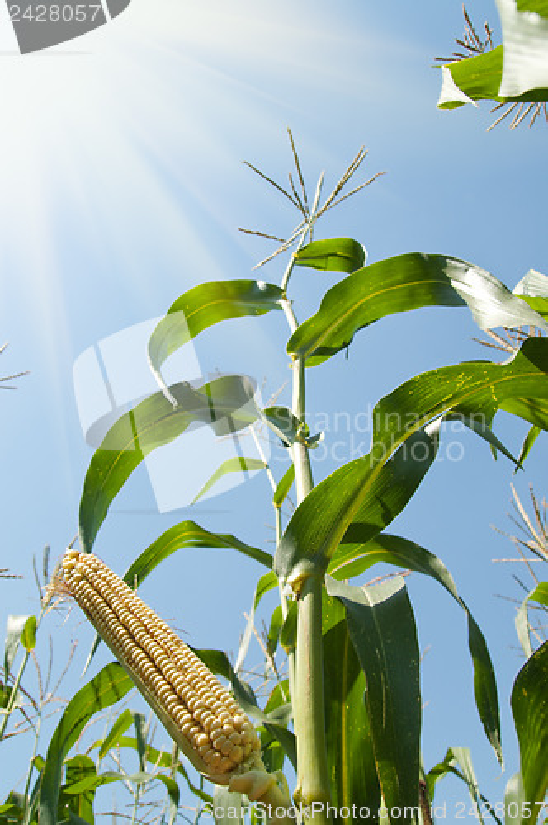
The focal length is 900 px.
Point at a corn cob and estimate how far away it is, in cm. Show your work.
Position in the image: (165, 674)
Edges: (68, 551), (261, 774)
Apparent size = sqrt((261 - 68)^2 + (774 - 551)^2) = 295 px
Real size ≈ 18.5 cm
Depth = focal length * real size / apparent size = 900 * 18.5 / 295 = 56.4 cm
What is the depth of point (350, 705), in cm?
70.5
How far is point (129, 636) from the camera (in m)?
0.592
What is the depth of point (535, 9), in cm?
54.0
